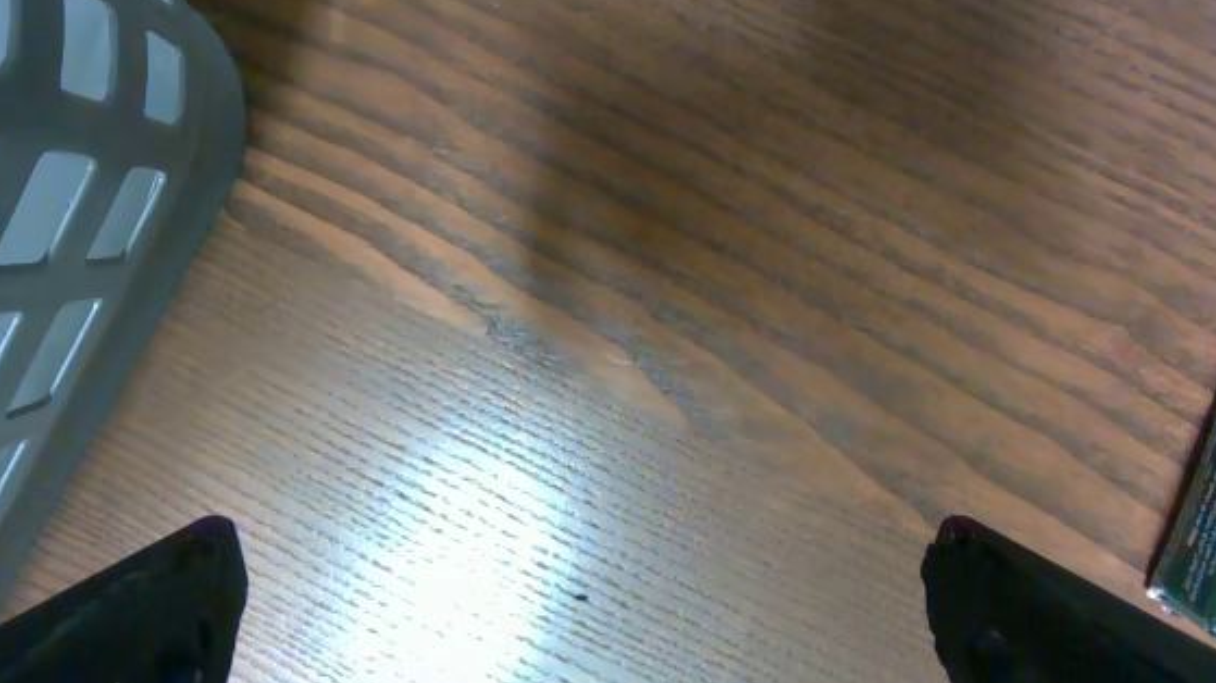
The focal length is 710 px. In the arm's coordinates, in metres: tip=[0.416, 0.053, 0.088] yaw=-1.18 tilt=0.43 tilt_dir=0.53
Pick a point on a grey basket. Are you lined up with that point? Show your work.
Grey basket: pixel (61, 98)
Where the gripper would land: (597, 422)
Gap right in the picture ≈ -0.090 m
Gap up in the picture ≈ 0.068 m
Picture right, in the arm's axes = (cos(yaw), sin(yaw)) = (cos(-1.18), sin(-1.18)) = (0.381, -0.925)
Picture up, in the arm's axes = (-sin(yaw), cos(yaw)) = (0.925, 0.381)
Move = gap right · picture right + gap up · picture up = -0.090 · (0.381, -0.925) + 0.068 · (0.925, 0.381) = (0.029, 0.109) m
Target = tip + move = (0.416, 0.053) + (0.029, 0.109) = (0.445, 0.162) m
Length of the move = √(0.029² + 0.109²) = 0.113 m
Lined up (within 0.02 m)? 0.113 ≥ 0.02, so no
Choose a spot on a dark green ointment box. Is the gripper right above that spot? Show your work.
Dark green ointment box: pixel (1208, 584)
Where the gripper would land: (597, 422)
Gap right in the picture ≈ 0.152 m
Gap up in the picture ≈ -0.033 m
Picture right, in the arm's axes = (cos(yaw), sin(yaw)) = (cos(-1.18), sin(-1.18)) = (0.381, -0.925)
Picture up, in the arm's axes = (-sin(yaw), cos(yaw)) = (0.925, 0.381)
Move = gap right · picture right + gap up · picture up = 0.152 · (0.381, -0.925) + (-0.033) · (0.925, 0.381) = (0.027, -0.153) m
Target = tip + move = (0.416, 0.053) + (0.027, -0.153) = (0.443, -0.100) m
Length of the move = √(0.027² + (-0.153)²) = 0.155 m
Lined up (within 0.02 m)? 0.155 ≥ 0.02, so no
